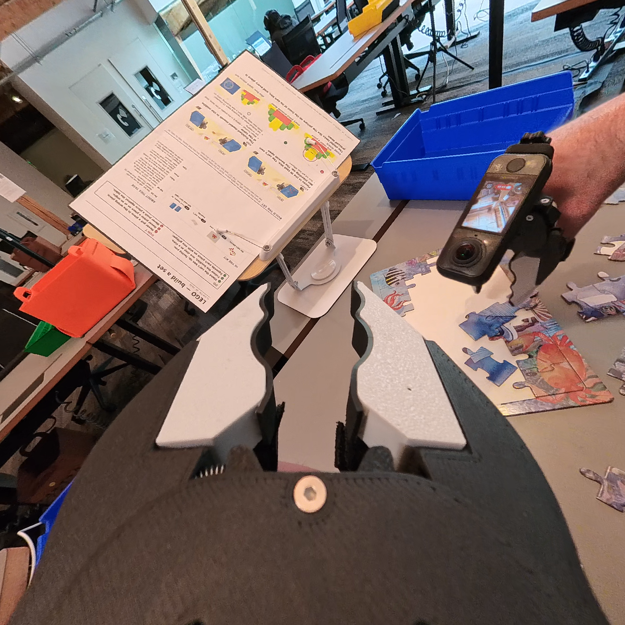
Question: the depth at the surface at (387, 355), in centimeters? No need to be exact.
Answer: 9

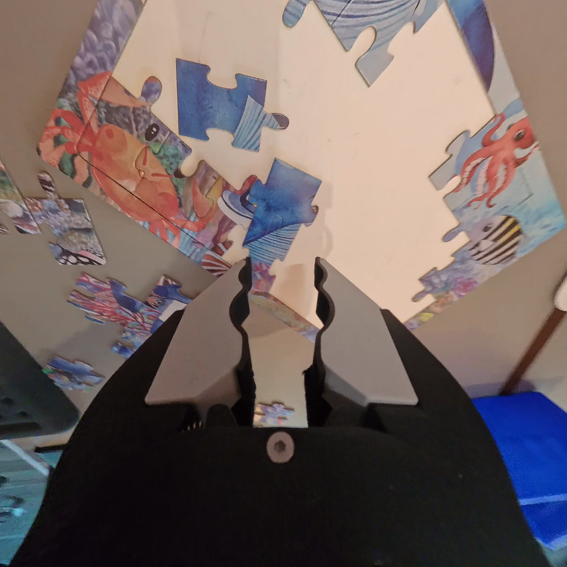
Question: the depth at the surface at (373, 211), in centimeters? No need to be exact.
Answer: 17

